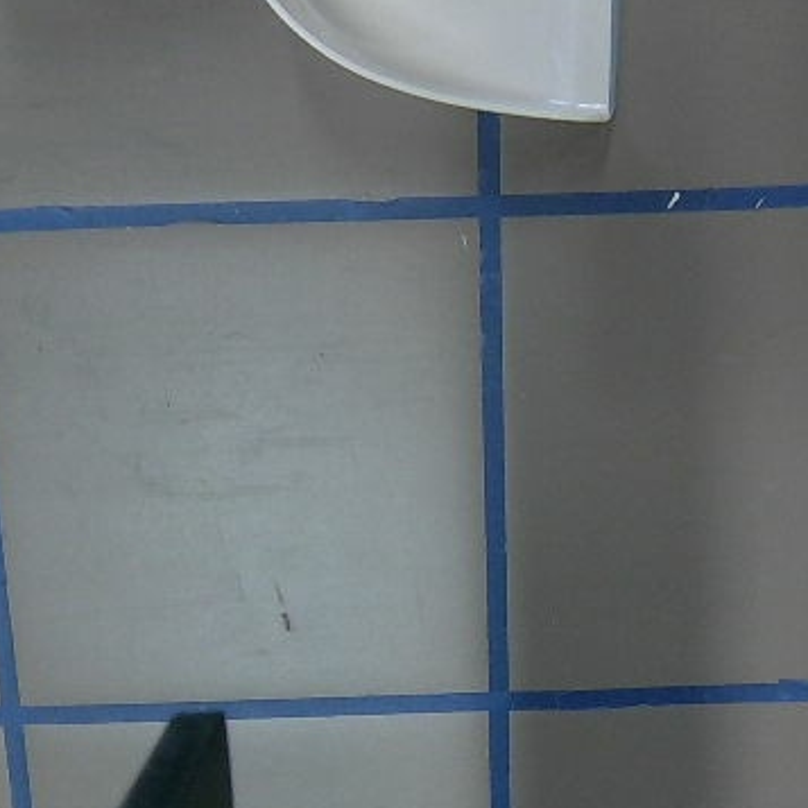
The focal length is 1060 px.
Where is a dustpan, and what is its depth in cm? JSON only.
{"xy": [485, 14], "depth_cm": 45.7}
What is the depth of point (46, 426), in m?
0.492
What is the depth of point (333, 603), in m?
0.509
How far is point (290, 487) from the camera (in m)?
0.498
